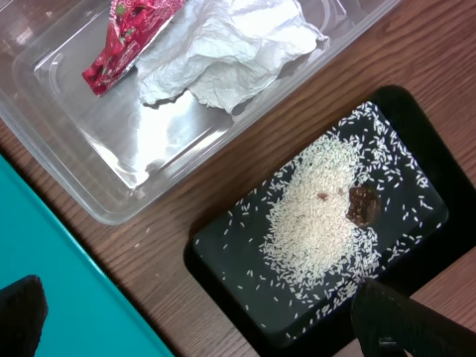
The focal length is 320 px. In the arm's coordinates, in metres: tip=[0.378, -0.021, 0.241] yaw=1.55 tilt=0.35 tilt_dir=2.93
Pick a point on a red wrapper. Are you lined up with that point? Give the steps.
Red wrapper: pixel (126, 45)
Where the gripper would land: (182, 189)
Error right in the image ≈ -0.052 m
Error up in the image ≈ 0.136 m
Image right, in the arm's axes = (cos(yaw), sin(yaw)) = (cos(1.55), sin(1.55)) = (0.021, 1.000)
Image up, in the arm's axes = (-sin(yaw), cos(yaw)) = (-1.000, 0.021)
Move = error right × image right + error up × image up = -0.052 × (0.021, 1.000) + 0.136 × (-1.000, 0.021) = (-0.137, -0.049) m
New position = tip + move = (0.378, -0.021) + (-0.137, -0.049) = (0.241, -0.070) m
Length of the move = √((-0.137)² + (-0.049)²) = 0.145 m
Lined up (within 0.02 m)? 0.145 ≥ 0.02, so no
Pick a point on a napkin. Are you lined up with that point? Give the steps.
Napkin: pixel (220, 50)
Where the gripper would land: (182, 189)
Error right in the image ≈ 0.030 m
Error up in the image ≈ 0.126 m
Image right, in the arm's axes = (cos(yaw), sin(yaw)) = (cos(1.55), sin(1.55)) = (0.021, 1.000)
Image up, in the arm's axes = (-sin(yaw), cos(yaw)) = (-1.000, 0.021)
Move = error right × image right + error up × image up = 0.030 × (0.021, 1.000) + 0.126 × (-1.000, 0.021) = (-0.125, 0.033) m
New position = tip + move = (0.378, -0.021) + (-0.125, 0.033) = (0.253, 0.012) m
Length of the move = √((-0.125)² + 0.033²) = 0.129 m
Lined up (within 0.02 m)? 0.129 ≥ 0.02, so no
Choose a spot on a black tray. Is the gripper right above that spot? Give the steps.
Black tray: pixel (418, 169)
Where the gripper would land: (182, 189)
Error right in the image ≈ 0.259 m
Error up in the image ≈ 0.024 m
Image right, in the arm's axes = (cos(yaw), sin(yaw)) = (cos(1.55), sin(1.55)) = (0.021, 1.000)
Image up, in the arm's axes = (-sin(yaw), cos(yaw)) = (-1.000, 0.021)
Move = error right × image right + error up × image up = 0.259 × (0.021, 1.000) + 0.024 × (-1.000, 0.021) = (-0.019, 0.260) m
New position = tip + move = (0.378, -0.021) + (-0.019, 0.260) = (0.359, 0.239) m
Length of the move = √((-0.019)² + 0.260²) = 0.261 m
Lined up (within 0.02 m)? 0.261 ≥ 0.02, so no
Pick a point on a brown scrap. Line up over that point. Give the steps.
Brown scrap: pixel (361, 204)
Where the gripper would land: (182, 189)
Error right in the image ≈ 0.188 m
Error up in the image ≈ -0.013 m
Image right, in the arm's axes = (cos(yaw), sin(yaw)) = (cos(1.55), sin(1.55)) = (0.021, 1.000)
Image up, in the arm's axes = (-sin(yaw), cos(yaw)) = (-1.000, 0.021)
Move = error right × image right + error up × image up = 0.188 × (0.021, 1.000) + (-0.013) × (-1.000, 0.021) = (0.017, 0.188) m
New position = tip + move = (0.378, -0.021) + (0.017, 0.188) = (0.395, 0.167) m
Length of the move = √(0.017² + 0.188²) = 0.189 m
Lined up before the move (within 0.02 m)? 0.189 ≥ 0.02, so no
